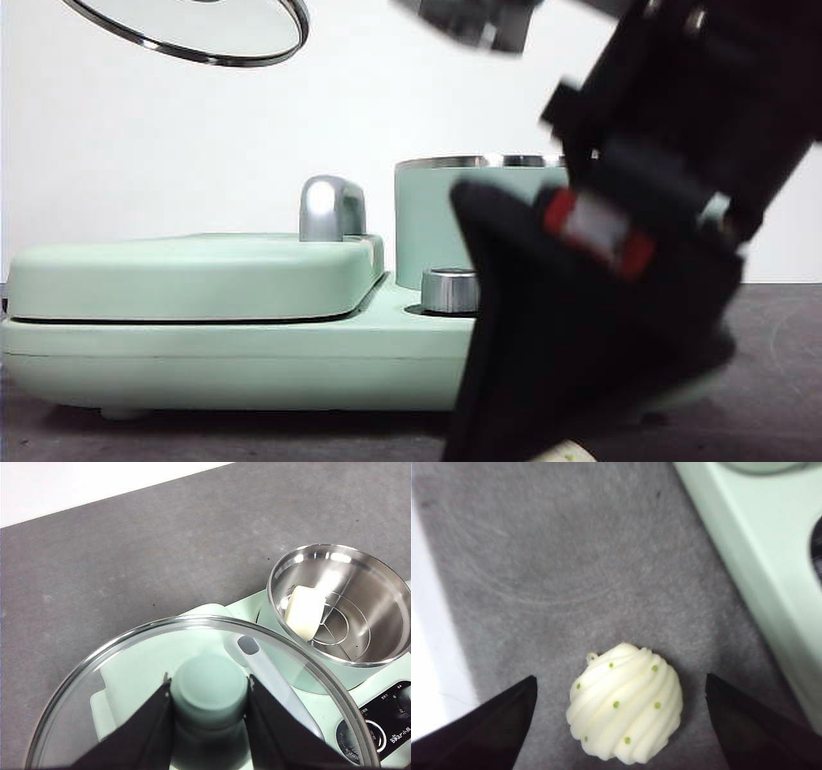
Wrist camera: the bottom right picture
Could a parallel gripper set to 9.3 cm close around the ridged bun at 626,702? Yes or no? yes
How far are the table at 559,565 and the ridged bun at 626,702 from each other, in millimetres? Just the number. 91
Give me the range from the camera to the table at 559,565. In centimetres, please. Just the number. 17.3
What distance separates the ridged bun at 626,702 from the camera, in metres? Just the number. 0.127
